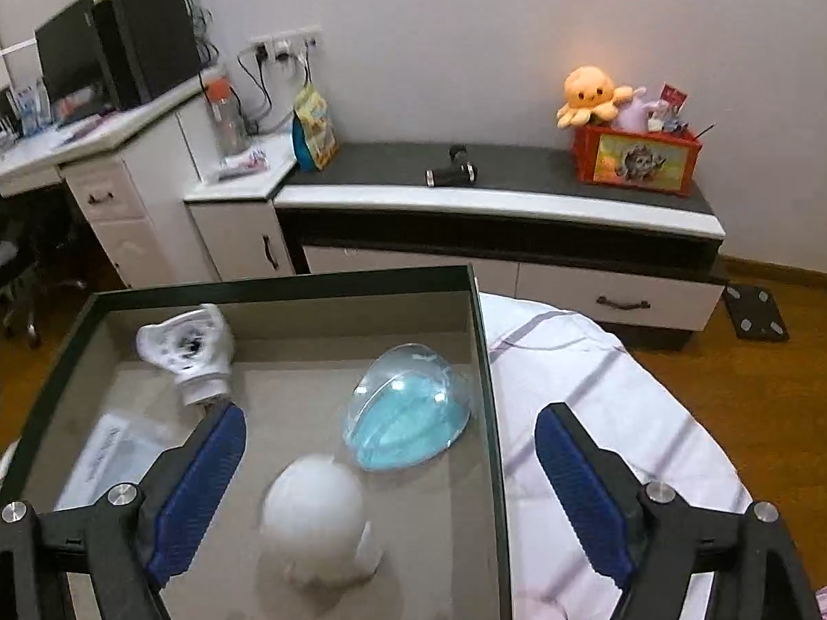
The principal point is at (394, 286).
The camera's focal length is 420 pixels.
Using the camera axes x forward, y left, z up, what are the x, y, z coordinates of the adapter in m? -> (0.240, 0.121, -0.034)
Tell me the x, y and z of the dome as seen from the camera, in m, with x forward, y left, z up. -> (0.222, -0.011, -0.061)
